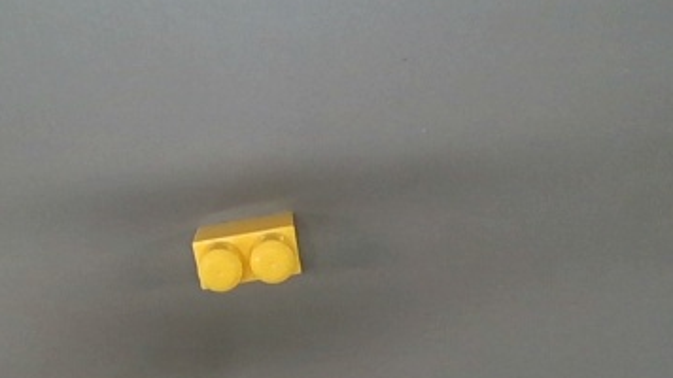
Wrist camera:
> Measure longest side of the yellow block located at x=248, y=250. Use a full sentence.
The length of the yellow block located at x=248, y=250 is about 5.9 cm.
